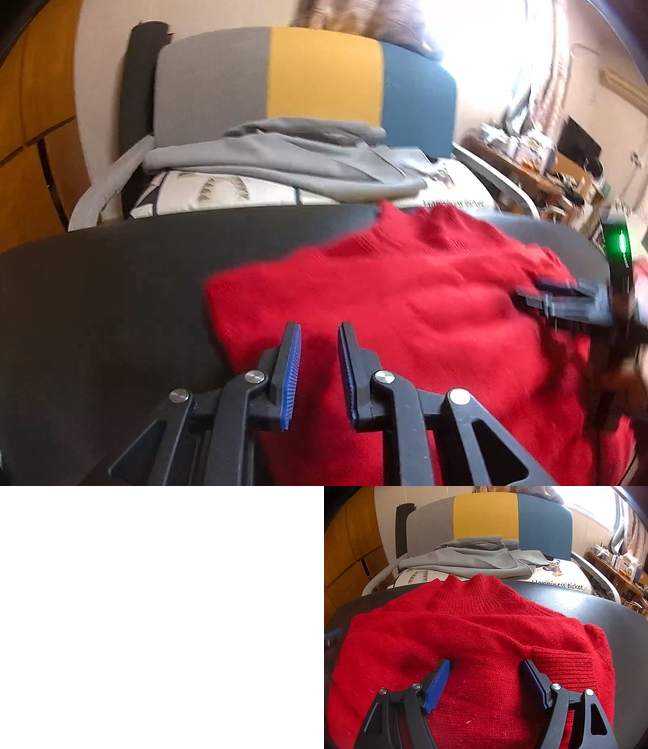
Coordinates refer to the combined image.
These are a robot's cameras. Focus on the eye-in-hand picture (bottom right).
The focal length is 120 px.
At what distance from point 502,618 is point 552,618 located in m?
0.067

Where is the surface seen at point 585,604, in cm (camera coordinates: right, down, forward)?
(22.0, -5.2, 20.8)

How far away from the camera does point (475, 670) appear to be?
0.355 feet

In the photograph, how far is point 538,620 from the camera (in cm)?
14.2

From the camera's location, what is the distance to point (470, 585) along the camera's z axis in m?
0.211

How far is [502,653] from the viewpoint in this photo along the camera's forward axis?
11.7cm

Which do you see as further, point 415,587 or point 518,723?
point 415,587

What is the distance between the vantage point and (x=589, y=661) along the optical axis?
9.4 centimetres

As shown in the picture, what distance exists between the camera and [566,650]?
108 mm

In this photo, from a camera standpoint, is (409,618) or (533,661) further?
(409,618)

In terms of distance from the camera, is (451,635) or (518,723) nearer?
(518,723)

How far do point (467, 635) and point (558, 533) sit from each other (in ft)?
2.761

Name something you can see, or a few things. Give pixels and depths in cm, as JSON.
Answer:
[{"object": "red sweater", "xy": [478, 648], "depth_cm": 11.7}]

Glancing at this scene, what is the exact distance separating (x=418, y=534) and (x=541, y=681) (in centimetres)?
96.4

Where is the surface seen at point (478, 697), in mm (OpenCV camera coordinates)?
(-7, 59, 94)

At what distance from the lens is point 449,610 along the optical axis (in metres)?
0.170

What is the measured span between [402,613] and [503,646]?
157mm

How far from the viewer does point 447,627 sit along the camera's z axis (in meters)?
0.131
